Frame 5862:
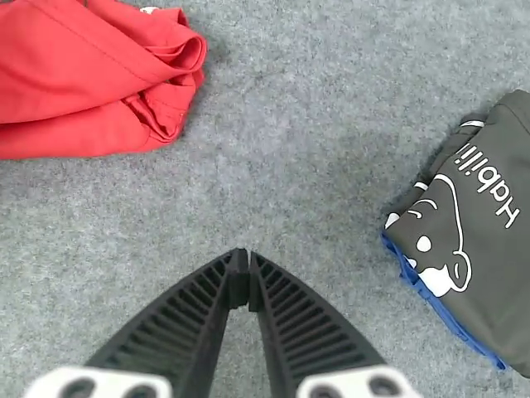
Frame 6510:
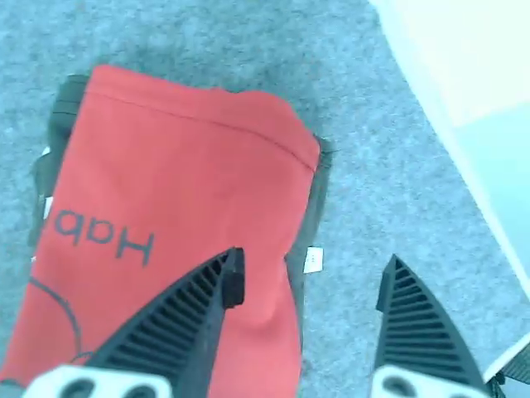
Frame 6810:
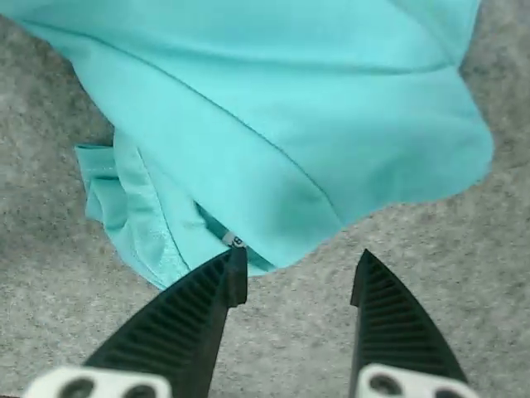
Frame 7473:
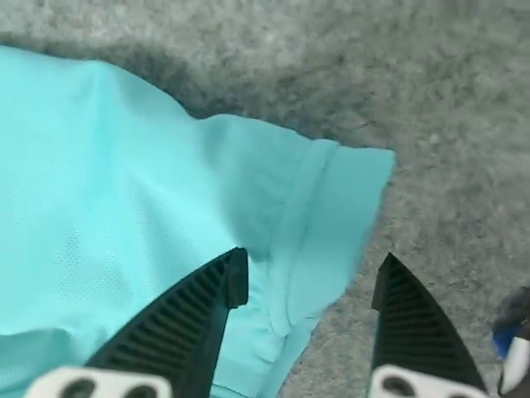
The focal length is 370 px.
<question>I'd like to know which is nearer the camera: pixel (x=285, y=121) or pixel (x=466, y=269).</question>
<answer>It looks like pixel (x=285, y=121) is nearer.</answer>
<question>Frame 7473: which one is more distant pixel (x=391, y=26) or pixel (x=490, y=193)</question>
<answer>Pixel (x=490, y=193) is further away.</answer>
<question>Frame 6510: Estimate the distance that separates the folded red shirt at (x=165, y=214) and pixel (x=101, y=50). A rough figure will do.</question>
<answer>My estimate is 12 centimeters.</answer>
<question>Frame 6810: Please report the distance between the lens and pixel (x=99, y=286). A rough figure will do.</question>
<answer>21 centimeters from the camera.</answer>
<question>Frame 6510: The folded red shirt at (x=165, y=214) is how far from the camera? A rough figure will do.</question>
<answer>Maybe 20 centimeters.</answer>
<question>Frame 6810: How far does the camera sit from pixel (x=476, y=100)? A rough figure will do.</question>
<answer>Looks like 15 centimeters.</answer>
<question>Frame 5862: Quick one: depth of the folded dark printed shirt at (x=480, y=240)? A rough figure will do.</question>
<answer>About 27 centimeters from the camera.</answer>
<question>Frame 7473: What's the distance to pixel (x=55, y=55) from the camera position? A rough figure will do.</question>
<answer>14 centimeters, roughly.</answer>
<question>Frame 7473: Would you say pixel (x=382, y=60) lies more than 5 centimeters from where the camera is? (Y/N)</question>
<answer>Y</answer>
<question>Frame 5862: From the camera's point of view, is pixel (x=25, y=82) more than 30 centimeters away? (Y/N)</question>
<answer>N</answer>
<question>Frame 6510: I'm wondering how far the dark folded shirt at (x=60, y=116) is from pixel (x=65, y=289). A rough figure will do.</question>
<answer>roughly 9 centimeters</answer>
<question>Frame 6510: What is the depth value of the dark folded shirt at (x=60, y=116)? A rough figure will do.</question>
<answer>Depth: 20 centimeters.</answer>
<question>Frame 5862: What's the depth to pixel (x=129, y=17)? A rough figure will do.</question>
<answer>Looks like 24 centimeters.</answer>
